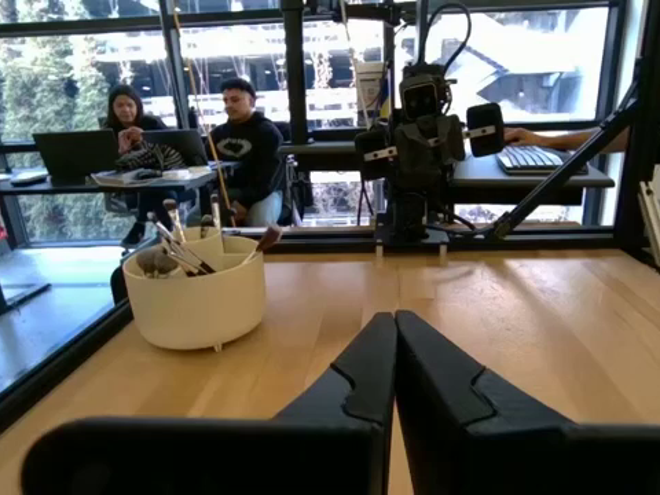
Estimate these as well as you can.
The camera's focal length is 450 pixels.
- Which is farther away in this picture, the beige cup at <195, 297> or the spot at pixel <14, 33>? Use a full sentence.
- Given the beige cup at <195, 297> and the spot at pixel <14, 33>, the farther one from the lens is the spot at pixel <14, 33>.
- Check which of the spot at pixel <377, 278> and the brushes at <184, 246> is farther from the camera. Use a full sentence.
- Out of the spot at pixel <377, 278> and the brushes at <184, 246>, the one further from the camera is the spot at pixel <377, 278>.
- How far is the beige cup at <195, 297> away from the brushes at <184, 246> in m? Use a full sentence.
- The real-world distance between the beige cup at <195, 297> and the brushes at <184, 246> is approximately 0.066m.
- depth of the spot at pixel <46, 138>
[m] Use a full sentence.
- Looking through the camera, the spot at pixel <46, 138> is about 2.304m away.
- 2m: is the spot at pixel <216, 35> farther than that from the camera?
- Yes
- Which is further into the scene, the spot at pixel <239, 136> or the spot at pixel <85, 410>? Use a full sentence.
- Of the two, the spot at pixel <239, 136> and the spot at pixel <85, 410>, the farther is the spot at pixel <239, 136>.
